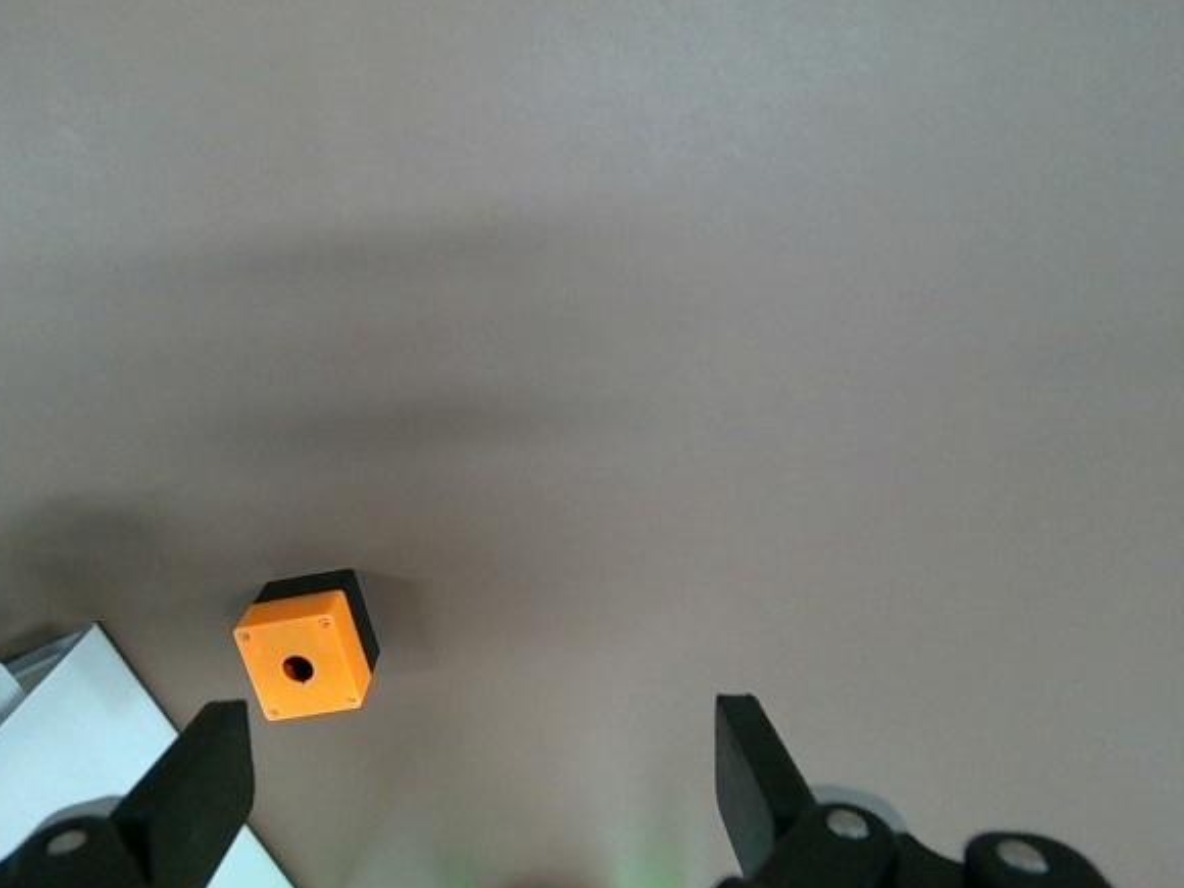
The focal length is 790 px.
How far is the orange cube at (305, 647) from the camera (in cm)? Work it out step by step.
Physical size ≈ 9.9 cm
Opposite edges: (294, 578), (317, 714)
Size in the image = √((317 − 294)² + (714 − 578)²) = 138 px
Depth = focal length × physical size ÷ size in the image = 790 × 9.9 ÷ 138 = 56.7 cm
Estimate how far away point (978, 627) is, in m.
0.59
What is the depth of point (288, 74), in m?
0.48
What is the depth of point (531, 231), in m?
0.51
